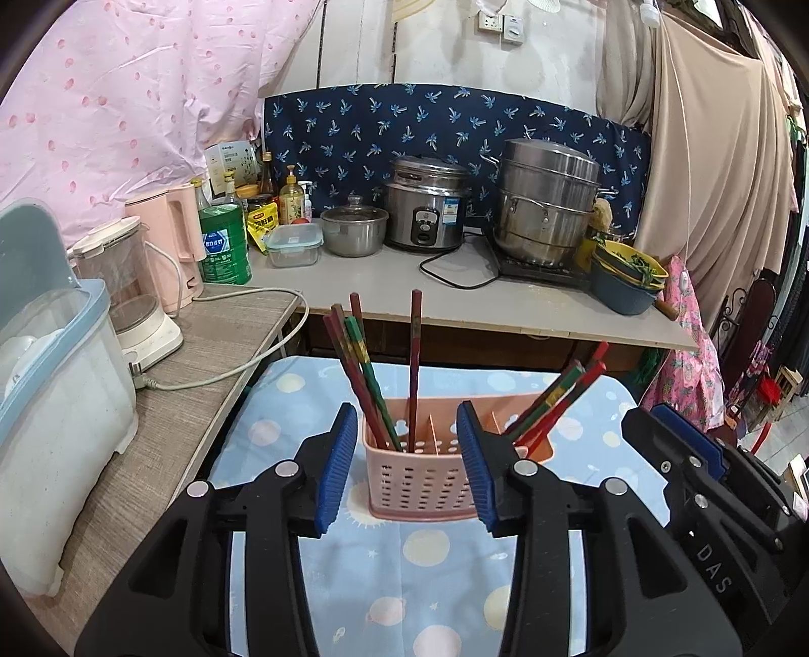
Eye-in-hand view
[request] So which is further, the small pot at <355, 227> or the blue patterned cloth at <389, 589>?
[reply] The small pot
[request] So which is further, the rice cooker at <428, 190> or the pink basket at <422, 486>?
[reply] The rice cooker
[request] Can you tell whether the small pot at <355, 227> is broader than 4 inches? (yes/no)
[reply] Yes
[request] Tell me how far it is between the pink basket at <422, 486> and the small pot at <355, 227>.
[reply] 66.9 centimeters
